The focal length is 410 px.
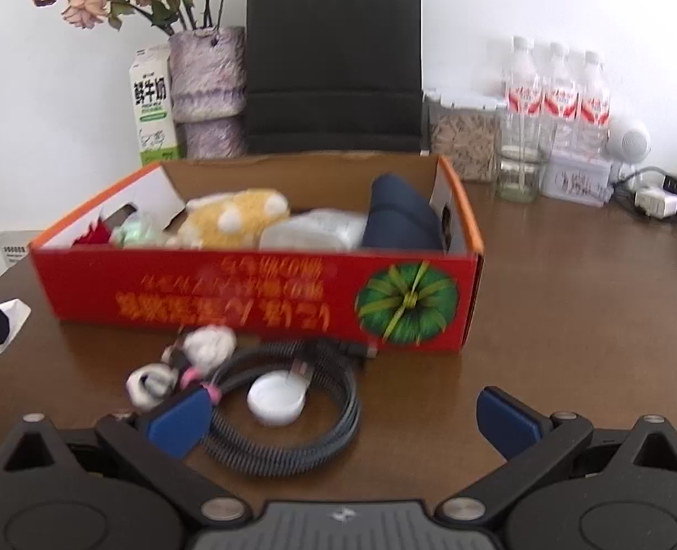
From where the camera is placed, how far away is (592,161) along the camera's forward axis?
48.4cm

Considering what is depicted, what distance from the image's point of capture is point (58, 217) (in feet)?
2.935

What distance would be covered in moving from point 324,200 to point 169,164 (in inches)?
7.69

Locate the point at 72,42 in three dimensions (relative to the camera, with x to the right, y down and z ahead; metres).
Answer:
(-0.589, -0.521, 0.654)

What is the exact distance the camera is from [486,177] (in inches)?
22.23

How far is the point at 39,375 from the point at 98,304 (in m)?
0.073

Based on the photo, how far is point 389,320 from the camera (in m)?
0.244

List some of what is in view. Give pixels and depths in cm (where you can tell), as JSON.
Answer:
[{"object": "yellow plush toy", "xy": [235, 219], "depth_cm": 30.5}, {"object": "coiled dark cable", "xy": [301, 423]}, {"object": "white cap", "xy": [274, 398], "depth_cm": 21.3}, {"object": "box", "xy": [235, 299], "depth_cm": 25.0}]

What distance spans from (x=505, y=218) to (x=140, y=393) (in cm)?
41.5

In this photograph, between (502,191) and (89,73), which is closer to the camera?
(502,191)

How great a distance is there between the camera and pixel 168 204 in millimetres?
450

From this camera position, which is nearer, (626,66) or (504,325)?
(504,325)

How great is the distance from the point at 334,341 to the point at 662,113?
727 millimetres

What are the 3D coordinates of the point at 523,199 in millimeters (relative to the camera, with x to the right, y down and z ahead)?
(248, -104, 504)

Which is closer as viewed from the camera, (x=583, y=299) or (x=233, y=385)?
(x=233, y=385)

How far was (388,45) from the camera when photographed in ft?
1.607

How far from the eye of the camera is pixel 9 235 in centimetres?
96.8

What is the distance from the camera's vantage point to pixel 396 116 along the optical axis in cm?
53.7
